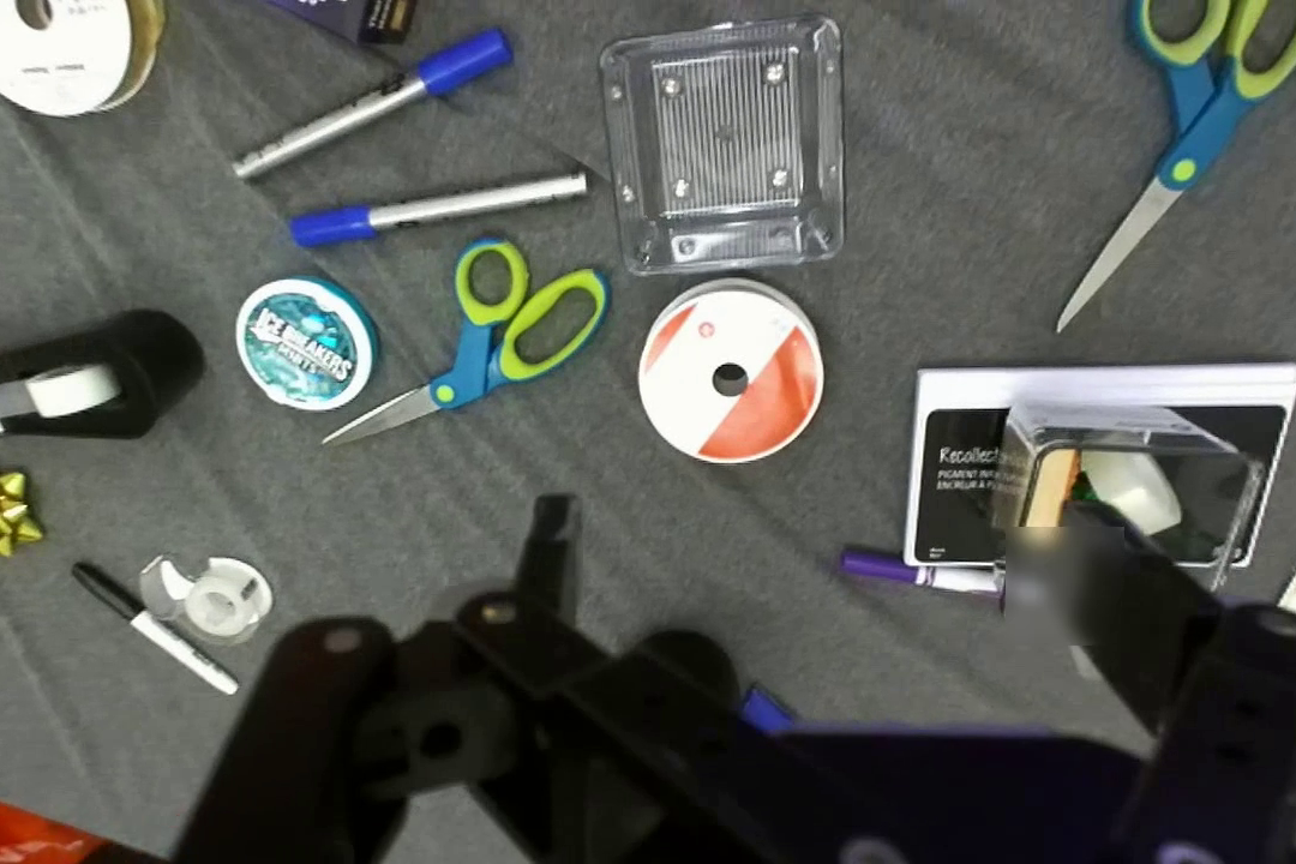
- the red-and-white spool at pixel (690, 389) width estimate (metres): 0.10
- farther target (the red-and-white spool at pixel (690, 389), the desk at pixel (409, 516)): desk
